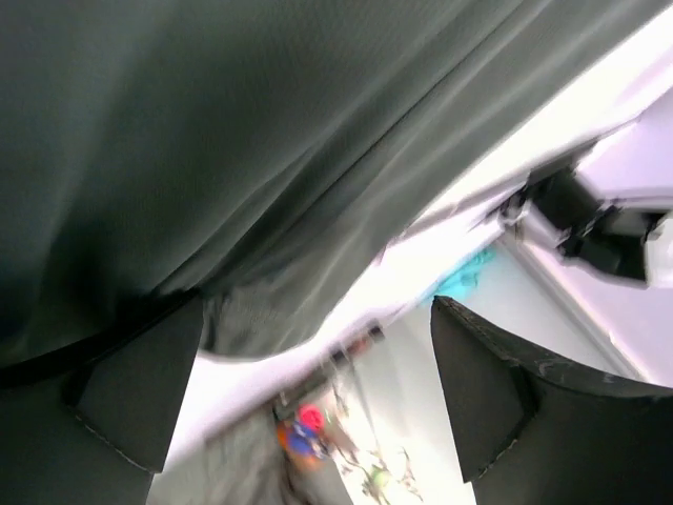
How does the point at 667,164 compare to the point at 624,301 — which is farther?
the point at 624,301

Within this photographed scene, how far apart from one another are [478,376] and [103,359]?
8.6 cm

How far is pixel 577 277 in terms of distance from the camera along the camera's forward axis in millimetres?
833

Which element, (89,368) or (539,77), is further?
(539,77)

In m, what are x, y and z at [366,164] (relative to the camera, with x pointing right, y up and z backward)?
(0.013, 0.030, -0.136)

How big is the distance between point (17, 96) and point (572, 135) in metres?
0.458

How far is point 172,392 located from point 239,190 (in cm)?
6.7

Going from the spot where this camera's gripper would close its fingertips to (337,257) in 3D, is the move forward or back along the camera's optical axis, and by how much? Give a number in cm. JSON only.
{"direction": "forward", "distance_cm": 3.5}

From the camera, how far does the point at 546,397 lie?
0.069 m

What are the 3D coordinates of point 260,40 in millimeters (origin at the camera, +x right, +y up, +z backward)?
(-12, 38, -73)

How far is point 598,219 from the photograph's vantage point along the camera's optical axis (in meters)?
0.438

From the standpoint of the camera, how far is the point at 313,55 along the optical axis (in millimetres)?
83

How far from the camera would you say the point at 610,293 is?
799 mm

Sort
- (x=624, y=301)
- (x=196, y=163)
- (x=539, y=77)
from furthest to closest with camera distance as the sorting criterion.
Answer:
(x=624, y=301) → (x=539, y=77) → (x=196, y=163)

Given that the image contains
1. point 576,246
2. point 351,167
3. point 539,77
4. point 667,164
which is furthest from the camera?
point 667,164

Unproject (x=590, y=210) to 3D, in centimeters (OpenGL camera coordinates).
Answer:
(28.6, 5.0, -44.6)

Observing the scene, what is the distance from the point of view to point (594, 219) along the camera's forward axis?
1.444ft

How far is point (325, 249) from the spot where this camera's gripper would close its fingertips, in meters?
0.030

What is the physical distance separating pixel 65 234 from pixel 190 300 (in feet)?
0.197

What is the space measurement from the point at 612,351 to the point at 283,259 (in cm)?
89.4

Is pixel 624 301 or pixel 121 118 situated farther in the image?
pixel 624 301

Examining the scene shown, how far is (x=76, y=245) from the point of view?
0.288 ft

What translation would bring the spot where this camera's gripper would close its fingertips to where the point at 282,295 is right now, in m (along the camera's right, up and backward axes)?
(-0.014, 0.000, -0.026)

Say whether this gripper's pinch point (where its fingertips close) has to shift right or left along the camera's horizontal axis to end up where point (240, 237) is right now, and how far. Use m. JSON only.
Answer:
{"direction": "left", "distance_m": 0.022}

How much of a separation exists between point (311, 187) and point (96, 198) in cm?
6.4

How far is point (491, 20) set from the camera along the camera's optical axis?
11.0 centimetres

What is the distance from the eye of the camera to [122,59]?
0.061m
